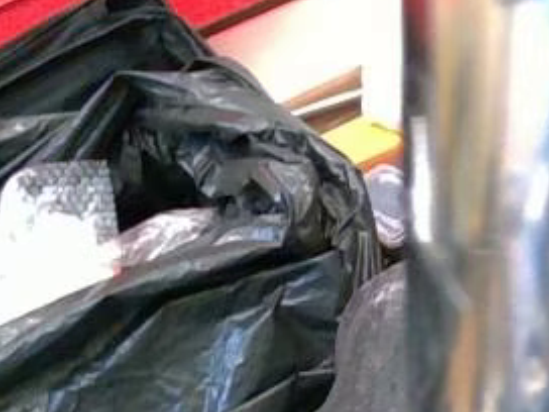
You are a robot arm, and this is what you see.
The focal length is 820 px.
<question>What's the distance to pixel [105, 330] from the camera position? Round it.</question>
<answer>Somewhere near 47 cm.</answer>
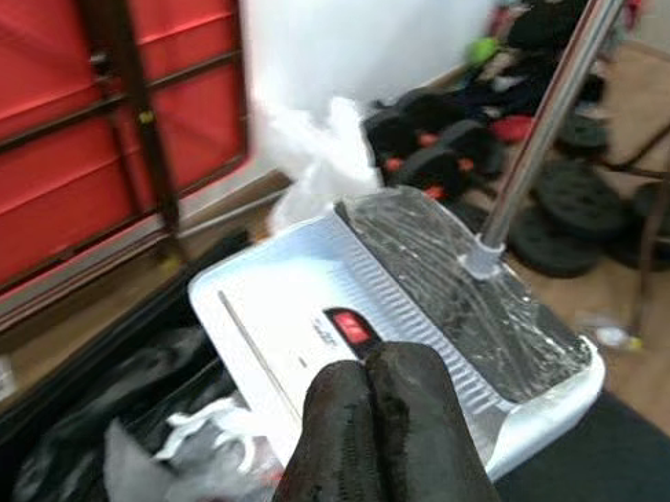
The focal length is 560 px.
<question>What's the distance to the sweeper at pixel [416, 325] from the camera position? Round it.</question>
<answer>Somewhere near 44 cm.</answer>
